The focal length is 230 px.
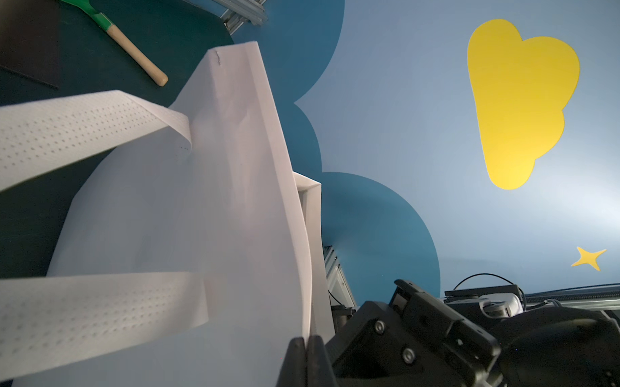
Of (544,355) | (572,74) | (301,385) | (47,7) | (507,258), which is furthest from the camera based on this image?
(507,258)

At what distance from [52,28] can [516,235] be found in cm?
95.3

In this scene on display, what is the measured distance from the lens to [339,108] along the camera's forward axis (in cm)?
63.4

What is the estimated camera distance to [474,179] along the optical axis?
57.5cm

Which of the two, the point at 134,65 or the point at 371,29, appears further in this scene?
the point at 371,29

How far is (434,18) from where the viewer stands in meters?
0.516

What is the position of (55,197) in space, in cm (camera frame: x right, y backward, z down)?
(-28.7, -25.6, 0.4)

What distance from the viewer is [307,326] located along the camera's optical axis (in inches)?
4.40

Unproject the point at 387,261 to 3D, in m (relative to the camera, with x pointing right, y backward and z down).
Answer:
(0.253, -0.727, 0.210)

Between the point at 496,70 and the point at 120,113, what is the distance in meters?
0.664

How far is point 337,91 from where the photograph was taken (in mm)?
624

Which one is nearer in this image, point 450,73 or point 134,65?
point 134,65

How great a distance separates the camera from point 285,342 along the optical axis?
111 millimetres

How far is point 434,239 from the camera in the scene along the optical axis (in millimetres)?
654

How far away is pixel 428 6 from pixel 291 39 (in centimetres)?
32.4

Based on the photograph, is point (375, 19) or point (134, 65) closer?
point (134, 65)

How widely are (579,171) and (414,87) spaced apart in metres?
0.398

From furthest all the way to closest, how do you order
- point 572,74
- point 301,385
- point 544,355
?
1. point 572,74
2. point 544,355
3. point 301,385

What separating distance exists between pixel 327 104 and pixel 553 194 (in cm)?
58.3

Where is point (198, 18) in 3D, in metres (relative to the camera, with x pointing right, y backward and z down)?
(-0.257, -0.552, -0.375)

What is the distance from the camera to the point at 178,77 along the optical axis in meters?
0.450

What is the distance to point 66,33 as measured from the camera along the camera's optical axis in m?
0.317
